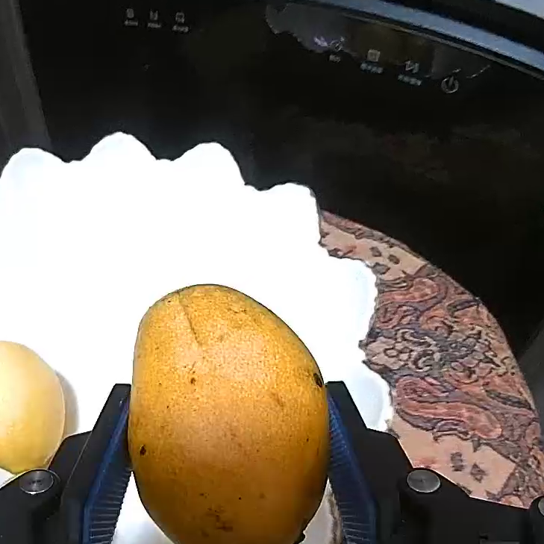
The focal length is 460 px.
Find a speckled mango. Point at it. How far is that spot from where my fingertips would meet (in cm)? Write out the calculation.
Where the fingertips would meet: at (230, 398), depth: about 12.9 cm
Speckled mango: at (229, 423), depth: about 8.9 cm
Forward = object depth - fingertip depth = 8.9 - 12.9 = -4.0 cm
Right of the fingertips: about -0.1 cm
Down from the fingertips: about -0.6 cm
Total distance = sqrt(forward^2 + right^2 + down^2) = sqrt((-4.0)^2 + (-0.1)^2 + (-0.6)^2) = 4.0 cm
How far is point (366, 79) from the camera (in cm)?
29.5
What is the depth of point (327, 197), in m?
0.39
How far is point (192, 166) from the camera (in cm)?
26.6
